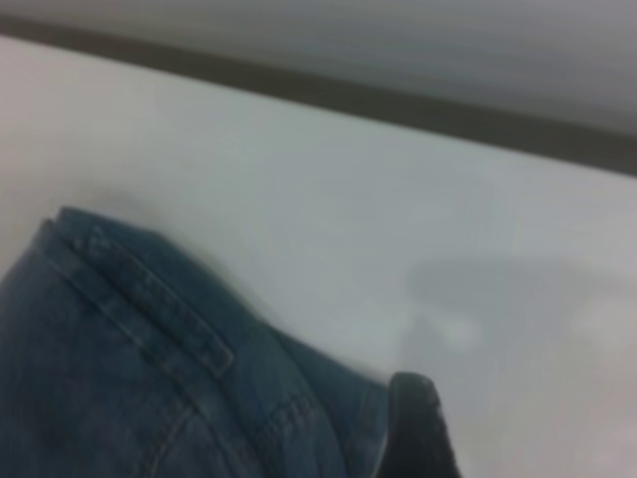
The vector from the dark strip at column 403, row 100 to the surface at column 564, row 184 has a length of 0.143 m.
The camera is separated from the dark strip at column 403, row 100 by 0.499 m.
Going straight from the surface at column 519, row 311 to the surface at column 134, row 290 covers 0.240 m.
